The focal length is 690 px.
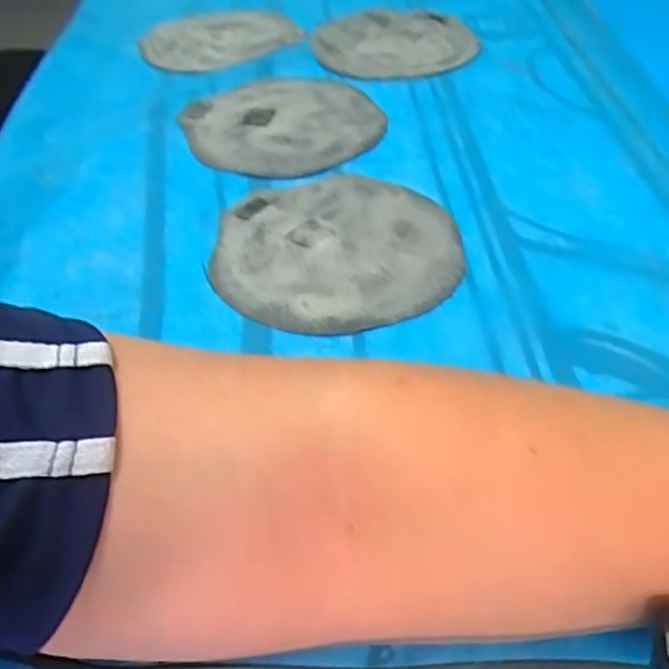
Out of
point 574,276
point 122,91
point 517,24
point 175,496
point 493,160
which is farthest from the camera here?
point 517,24

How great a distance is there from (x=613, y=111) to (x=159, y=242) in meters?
0.37

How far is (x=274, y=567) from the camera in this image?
8.84 inches

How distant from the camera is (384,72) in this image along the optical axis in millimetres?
611

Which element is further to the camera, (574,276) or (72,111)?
(72,111)

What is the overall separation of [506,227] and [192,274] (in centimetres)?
19.8

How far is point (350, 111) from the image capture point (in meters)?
0.54

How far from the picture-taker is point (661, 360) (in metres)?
0.34

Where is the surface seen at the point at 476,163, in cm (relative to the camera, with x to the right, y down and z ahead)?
(10.5, -12.7, 50.4)

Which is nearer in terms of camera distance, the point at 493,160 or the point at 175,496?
the point at 175,496

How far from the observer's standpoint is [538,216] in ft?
1.46

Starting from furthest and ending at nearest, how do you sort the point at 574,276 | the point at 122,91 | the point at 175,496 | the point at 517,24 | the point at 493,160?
the point at 517,24 > the point at 122,91 > the point at 493,160 > the point at 574,276 > the point at 175,496

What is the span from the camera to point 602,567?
21.9 cm

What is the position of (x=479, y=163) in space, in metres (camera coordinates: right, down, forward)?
(0.108, -0.127, 0.503)

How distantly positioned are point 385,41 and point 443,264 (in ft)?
1.09

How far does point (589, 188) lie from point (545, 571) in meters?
0.32

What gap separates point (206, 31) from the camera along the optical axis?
2.185ft

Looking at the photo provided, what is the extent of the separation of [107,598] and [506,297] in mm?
259

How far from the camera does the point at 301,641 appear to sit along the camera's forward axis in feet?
0.77

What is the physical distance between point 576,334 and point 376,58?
0.38m

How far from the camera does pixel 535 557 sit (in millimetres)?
220

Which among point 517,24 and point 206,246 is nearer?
point 206,246

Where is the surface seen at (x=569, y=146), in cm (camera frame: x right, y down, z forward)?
(17.5, -14.0, 50.2)
